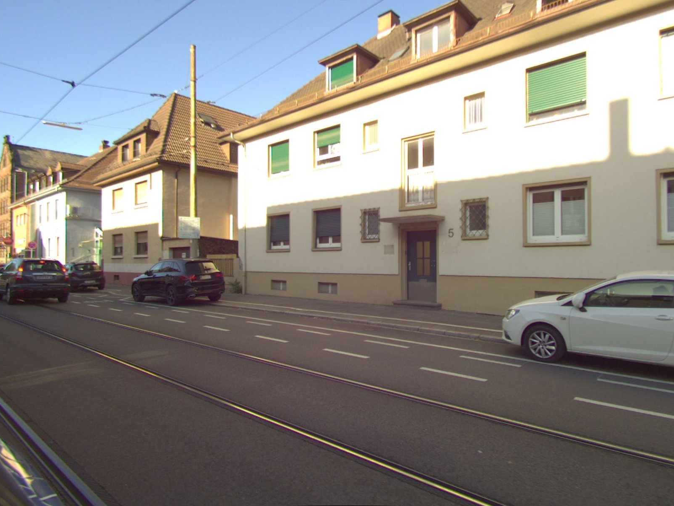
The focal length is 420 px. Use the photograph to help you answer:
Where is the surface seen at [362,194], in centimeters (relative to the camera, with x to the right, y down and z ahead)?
(86, -186, 1379)

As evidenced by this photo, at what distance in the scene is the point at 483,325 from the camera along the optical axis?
32.1ft

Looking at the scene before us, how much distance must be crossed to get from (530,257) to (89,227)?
37.5 meters

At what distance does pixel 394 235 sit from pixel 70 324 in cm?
899

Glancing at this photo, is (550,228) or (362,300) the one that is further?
(362,300)

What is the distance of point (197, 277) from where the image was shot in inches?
579

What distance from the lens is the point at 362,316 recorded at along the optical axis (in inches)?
456

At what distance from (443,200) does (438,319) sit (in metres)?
3.32

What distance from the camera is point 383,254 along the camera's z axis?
13236mm

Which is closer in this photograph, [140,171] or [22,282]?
[22,282]

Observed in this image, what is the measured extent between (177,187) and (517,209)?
19.7 metres

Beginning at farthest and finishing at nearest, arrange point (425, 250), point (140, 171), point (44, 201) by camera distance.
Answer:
1. point (44, 201)
2. point (140, 171)
3. point (425, 250)

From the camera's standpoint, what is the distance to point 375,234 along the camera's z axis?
13.7 meters

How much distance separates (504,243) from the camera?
10651 mm

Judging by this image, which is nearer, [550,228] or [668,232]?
[668,232]

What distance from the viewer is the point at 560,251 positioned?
9.73m

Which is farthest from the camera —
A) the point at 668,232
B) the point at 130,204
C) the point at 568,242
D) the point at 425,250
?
the point at 130,204

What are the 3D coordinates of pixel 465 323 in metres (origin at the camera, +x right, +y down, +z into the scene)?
(3.11, 1.65, 10.10)

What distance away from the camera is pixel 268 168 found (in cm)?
1738

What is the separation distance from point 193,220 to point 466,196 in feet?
45.7

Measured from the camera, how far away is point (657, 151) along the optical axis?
8.50 metres

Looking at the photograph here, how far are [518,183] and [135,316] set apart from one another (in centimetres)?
1108

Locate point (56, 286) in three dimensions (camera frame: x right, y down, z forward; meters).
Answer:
(-10.27, 1.19, 15.70)
